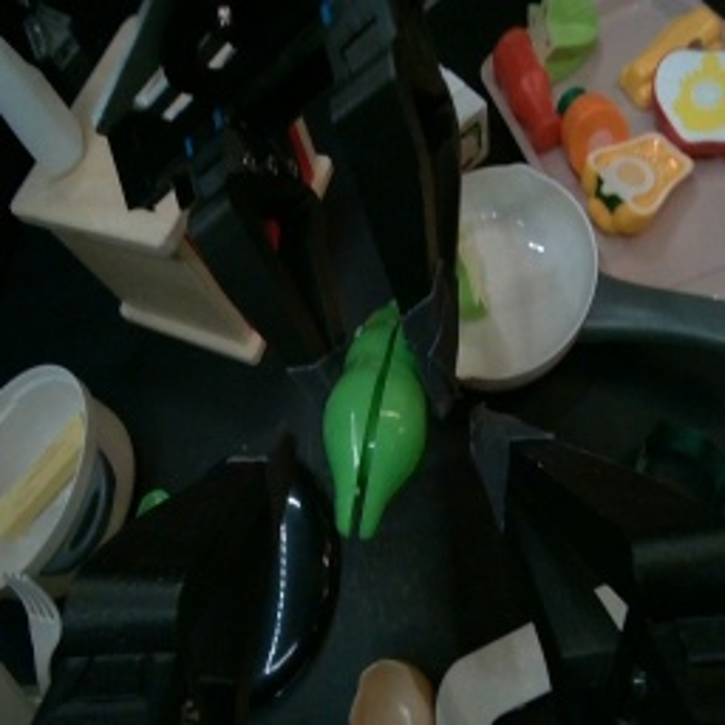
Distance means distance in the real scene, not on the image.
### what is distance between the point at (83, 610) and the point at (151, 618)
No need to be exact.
About 1cm, straight-line.

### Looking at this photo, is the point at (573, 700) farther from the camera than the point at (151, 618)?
yes

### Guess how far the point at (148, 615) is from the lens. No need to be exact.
The depth is 7cm.

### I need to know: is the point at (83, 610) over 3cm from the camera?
yes

